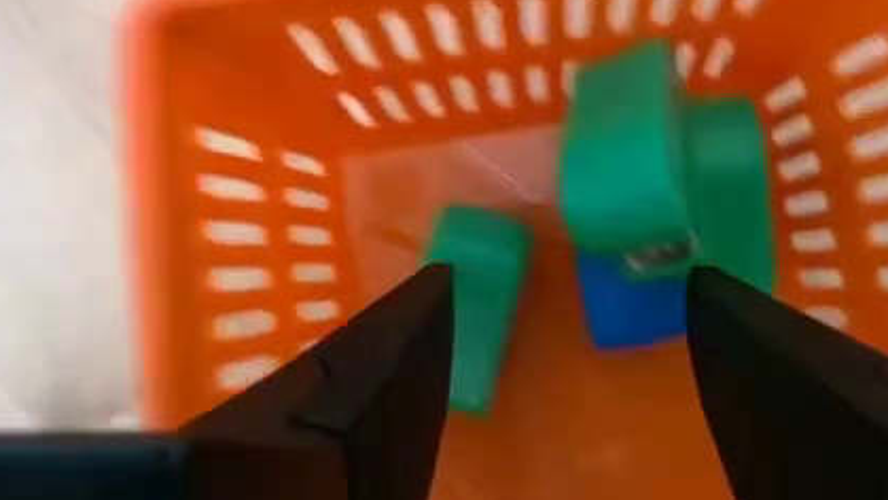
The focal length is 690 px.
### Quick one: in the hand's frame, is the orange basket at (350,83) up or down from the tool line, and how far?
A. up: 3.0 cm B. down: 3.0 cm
A

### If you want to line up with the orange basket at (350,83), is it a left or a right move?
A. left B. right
A

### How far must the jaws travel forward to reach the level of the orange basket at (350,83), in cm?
2.0 cm

